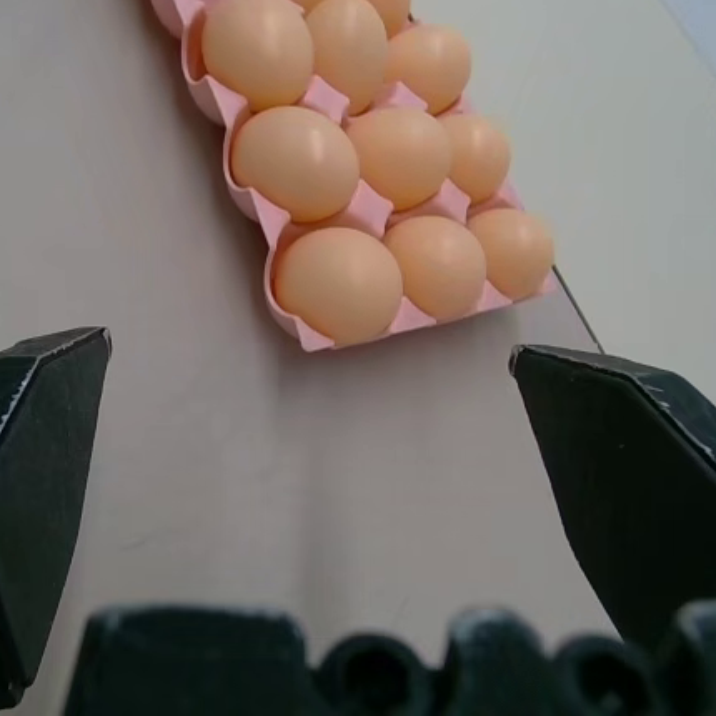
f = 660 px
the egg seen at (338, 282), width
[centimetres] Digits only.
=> 4.1
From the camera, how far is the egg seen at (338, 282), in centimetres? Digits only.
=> 20.5
